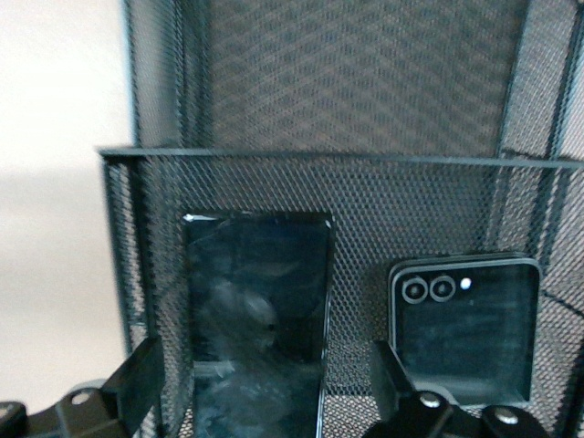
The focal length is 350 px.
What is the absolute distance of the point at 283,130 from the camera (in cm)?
28.0

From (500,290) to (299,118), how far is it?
0.18 meters

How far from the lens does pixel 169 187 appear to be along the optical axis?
186 millimetres

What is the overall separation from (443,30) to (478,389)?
24.4 centimetres

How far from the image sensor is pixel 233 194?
28.9cm

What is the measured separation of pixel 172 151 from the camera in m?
0.15

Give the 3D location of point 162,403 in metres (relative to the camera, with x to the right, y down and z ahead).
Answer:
(-0.075, 0.105, 0.200)

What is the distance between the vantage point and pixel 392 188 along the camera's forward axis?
0.29 m

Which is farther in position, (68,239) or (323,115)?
(68,239)

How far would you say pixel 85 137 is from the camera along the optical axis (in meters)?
0.28

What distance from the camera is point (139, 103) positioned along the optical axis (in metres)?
0.16

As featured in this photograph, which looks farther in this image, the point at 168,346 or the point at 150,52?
the point at 168,346

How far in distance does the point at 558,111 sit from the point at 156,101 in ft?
0.80

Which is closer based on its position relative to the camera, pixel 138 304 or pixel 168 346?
pixel 138 304

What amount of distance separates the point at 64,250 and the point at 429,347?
0.30 metres

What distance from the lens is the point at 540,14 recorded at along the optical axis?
25.2cm

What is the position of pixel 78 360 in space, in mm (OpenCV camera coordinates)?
(-208, 135, 336)

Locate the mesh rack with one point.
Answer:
[347, 182]
